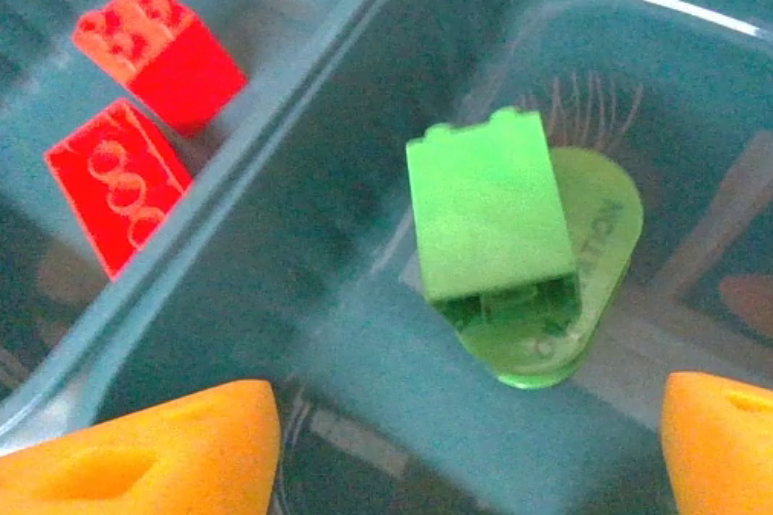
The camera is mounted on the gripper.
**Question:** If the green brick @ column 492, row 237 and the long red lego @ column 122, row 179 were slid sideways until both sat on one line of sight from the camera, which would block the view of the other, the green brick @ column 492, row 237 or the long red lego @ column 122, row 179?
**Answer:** the green brick

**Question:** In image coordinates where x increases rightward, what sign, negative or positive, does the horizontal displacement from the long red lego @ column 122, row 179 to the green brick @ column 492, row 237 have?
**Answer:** positive

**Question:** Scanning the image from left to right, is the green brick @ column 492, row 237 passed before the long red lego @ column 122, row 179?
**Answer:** no

